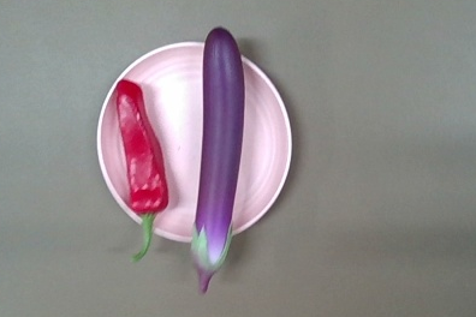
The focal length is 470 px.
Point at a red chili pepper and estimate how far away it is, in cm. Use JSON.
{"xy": [146, 169], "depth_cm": 46.0}
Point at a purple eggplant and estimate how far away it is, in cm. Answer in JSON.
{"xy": [222, 85], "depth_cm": 41.4}
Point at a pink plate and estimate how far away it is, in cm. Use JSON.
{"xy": [170, 73], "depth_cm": 47.4}
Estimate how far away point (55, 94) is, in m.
0.50
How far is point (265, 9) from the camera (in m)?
0.46
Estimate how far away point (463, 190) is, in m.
0.48
